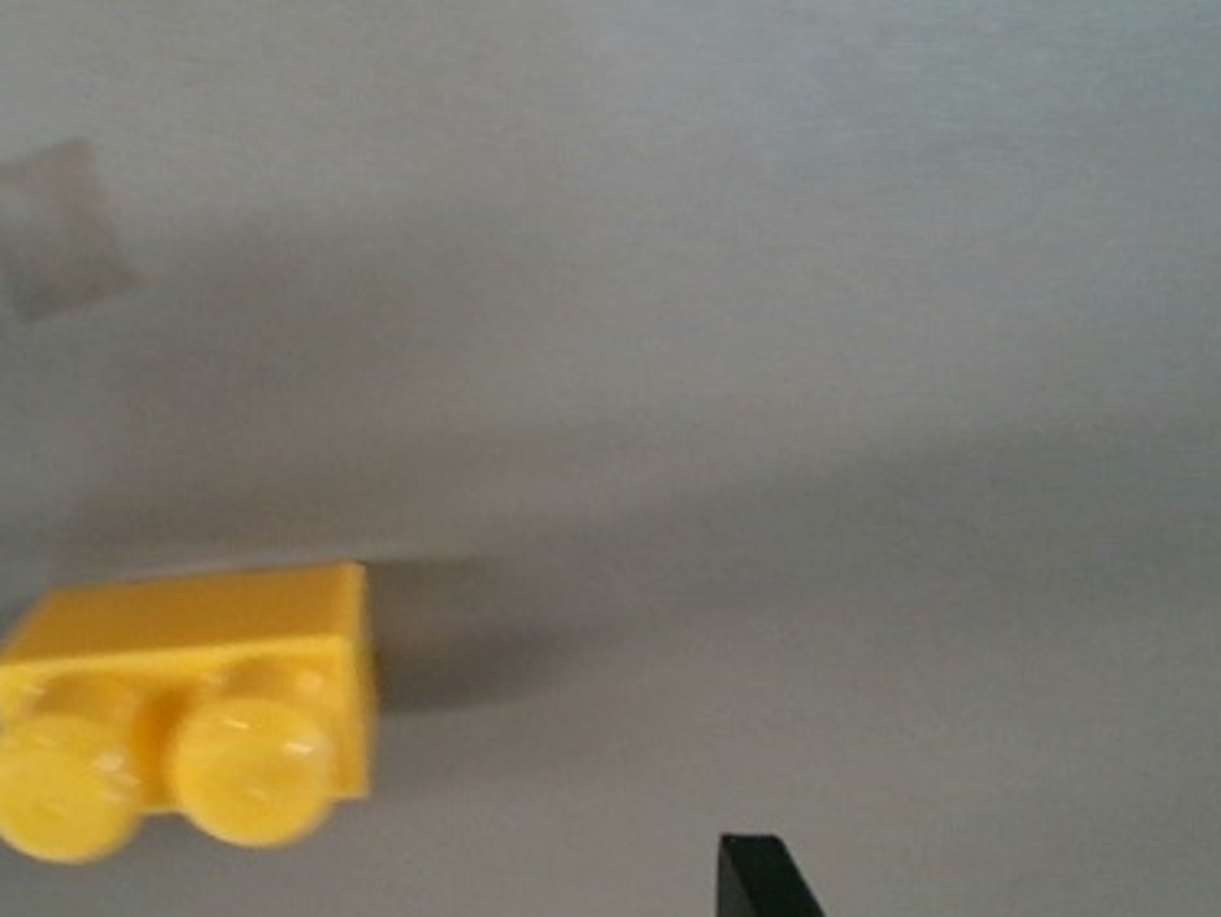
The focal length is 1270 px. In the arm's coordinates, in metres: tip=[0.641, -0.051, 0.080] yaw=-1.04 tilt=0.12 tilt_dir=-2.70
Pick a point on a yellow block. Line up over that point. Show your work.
Yellow block: pixel (187, 716)
Where the gripper would land: (376, 635)
Error right in the picture ≈ -0.030 m
Error up in the picture ≈ -0.002 m
Picture right, in the arm's axes = (cos(yaw), sin(yaw)) = (cos(-1.04), sin(-1.04)) = (0.506, -0.862)
Picture up, in the arm's axes = (-sin(yaw), cos(yaw)) = (0.862, 0.506)
Move = error right * picture right + error up * picture up = -0.030 * (0.506, -0.862) + (-0.002) * (0.862, 0.506) = (-0.017, 0.025) m
Goal = tip + move = (0.641, -0.051) + (-0.017, 0.025) = (0.624, -0.026) m
Length of the move = sqrt((-0.017)^2 + 0.025^2) = 0.030 m
Lined up already (within 0.02 m)? 0.030 >= 0.02, so no
